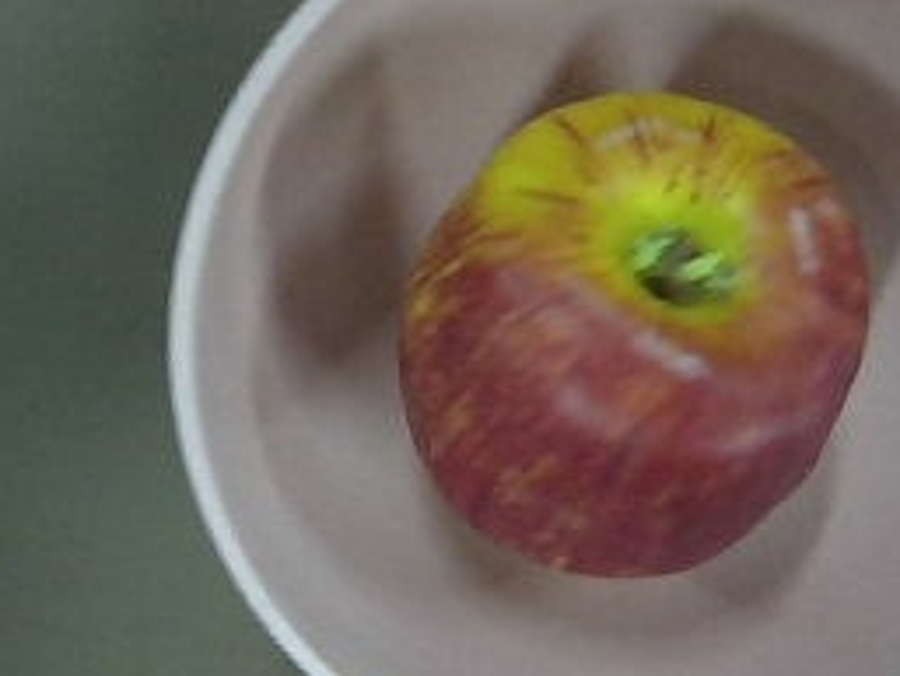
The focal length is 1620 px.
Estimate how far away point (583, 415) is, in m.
0.242
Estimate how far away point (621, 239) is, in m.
0.247
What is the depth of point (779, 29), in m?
0.287
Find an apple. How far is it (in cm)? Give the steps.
Location: (632, 338)
Edges: (522, 550), (739, 115)
Size in the image = √((739 - 522)² + (550 - 115)²) = 486 px
Real size ≈ 7.7 cm
Depth = focal length × real size / size in the image = 1620 × 7.7 / 486 = 25.7 cm
